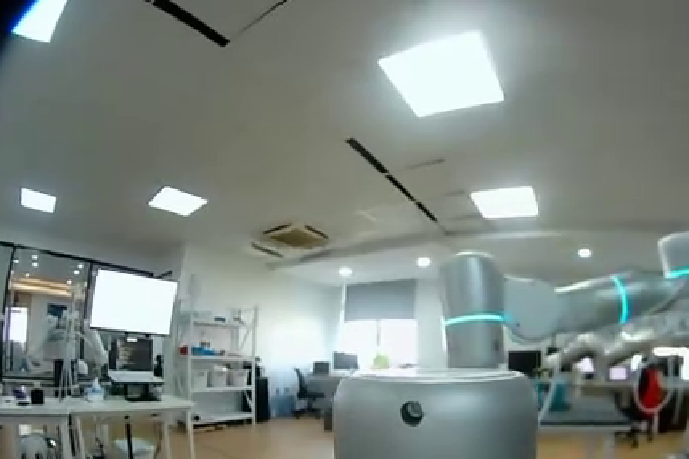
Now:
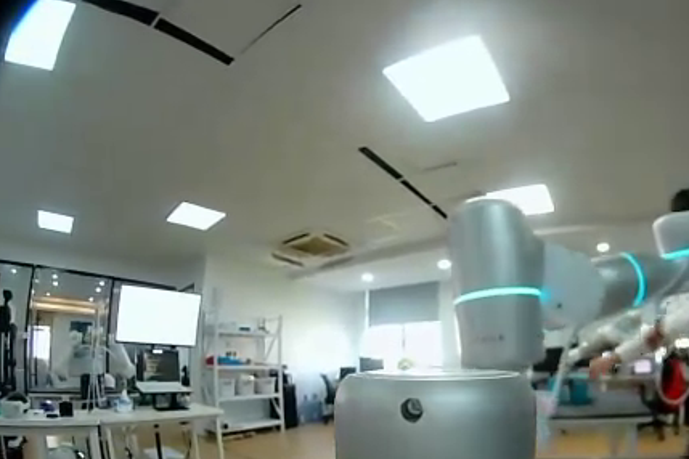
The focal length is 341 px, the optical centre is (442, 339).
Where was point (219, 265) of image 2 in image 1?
[198, 253]
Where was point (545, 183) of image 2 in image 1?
[531, 186]
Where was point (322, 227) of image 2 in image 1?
[303, 218]
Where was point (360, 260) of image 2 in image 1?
[339, 254]
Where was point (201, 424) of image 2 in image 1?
[173, 416]
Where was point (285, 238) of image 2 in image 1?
[265, 228]
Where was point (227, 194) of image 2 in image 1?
[210, 181]
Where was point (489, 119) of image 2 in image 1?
[480, 118]
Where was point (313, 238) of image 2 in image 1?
[294, 229]
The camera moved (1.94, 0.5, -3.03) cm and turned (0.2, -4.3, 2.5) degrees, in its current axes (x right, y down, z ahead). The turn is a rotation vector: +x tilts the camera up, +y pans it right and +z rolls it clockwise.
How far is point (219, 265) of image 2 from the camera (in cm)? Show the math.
In image 1: (198, 253)
Lens distortion: too large to triangulate
Depth ≈ 411.5 cm
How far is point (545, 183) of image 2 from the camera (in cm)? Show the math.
In image 1: (531, 186)
Lens distortion: too large to triangulate
Depth ≈ 285.4 cm
